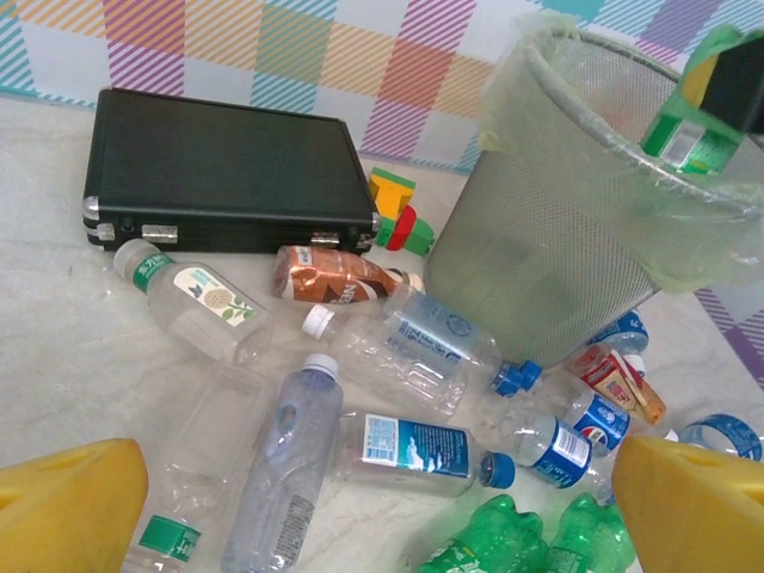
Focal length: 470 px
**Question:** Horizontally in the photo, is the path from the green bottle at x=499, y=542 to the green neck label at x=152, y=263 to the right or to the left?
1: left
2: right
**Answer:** 1: left

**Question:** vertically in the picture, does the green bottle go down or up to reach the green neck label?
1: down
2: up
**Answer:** 2: up

